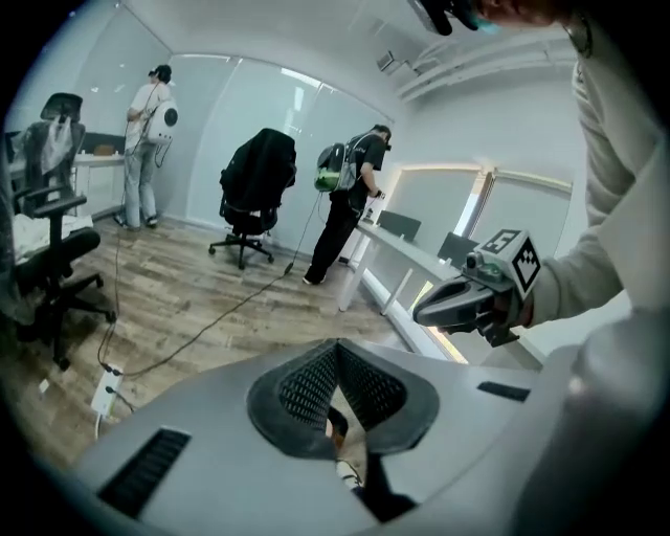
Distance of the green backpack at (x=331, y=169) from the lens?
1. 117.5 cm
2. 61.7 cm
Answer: 1
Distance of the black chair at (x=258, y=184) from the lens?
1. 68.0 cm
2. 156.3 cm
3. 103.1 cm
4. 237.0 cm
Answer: 3
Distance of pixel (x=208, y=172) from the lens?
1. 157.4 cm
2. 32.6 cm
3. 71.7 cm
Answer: 1
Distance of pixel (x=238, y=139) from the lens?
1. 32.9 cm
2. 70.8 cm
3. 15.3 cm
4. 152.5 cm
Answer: 4
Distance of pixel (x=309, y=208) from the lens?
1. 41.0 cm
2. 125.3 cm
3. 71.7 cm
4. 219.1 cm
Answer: 4
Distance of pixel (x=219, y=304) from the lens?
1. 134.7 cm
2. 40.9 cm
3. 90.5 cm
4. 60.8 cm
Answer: 3
